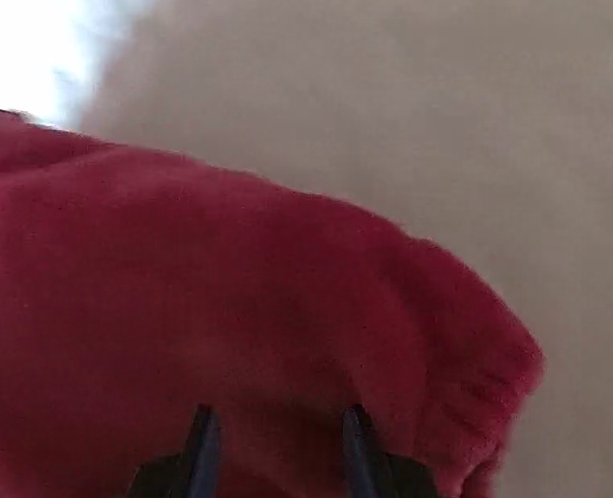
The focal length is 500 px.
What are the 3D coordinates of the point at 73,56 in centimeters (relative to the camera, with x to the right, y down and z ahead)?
(-19.7, -17.1, 38.2)

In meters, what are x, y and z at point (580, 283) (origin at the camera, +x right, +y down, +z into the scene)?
(0.126, 0.013, 0.209)

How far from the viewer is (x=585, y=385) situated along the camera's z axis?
189 millimetres

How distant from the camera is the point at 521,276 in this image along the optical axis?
8.49 inches

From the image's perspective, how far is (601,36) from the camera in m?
0.276

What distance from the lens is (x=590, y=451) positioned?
6.92 inches

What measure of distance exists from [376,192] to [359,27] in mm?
135

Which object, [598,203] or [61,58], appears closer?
[598,203]

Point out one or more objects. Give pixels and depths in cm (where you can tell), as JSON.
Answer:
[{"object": "pants", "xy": [162, 317]}, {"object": "bed cover", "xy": [526, 90], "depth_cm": 26.6}]

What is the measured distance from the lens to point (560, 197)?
0.755 feet

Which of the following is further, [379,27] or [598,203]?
[379,27]

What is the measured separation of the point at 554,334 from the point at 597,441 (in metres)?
0.051

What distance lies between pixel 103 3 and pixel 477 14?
32.2 cm

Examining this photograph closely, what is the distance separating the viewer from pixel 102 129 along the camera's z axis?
0.330 metres

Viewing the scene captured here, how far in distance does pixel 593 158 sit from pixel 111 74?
335 mm

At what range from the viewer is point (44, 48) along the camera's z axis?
0.399 m

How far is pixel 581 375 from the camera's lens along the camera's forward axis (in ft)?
0.627
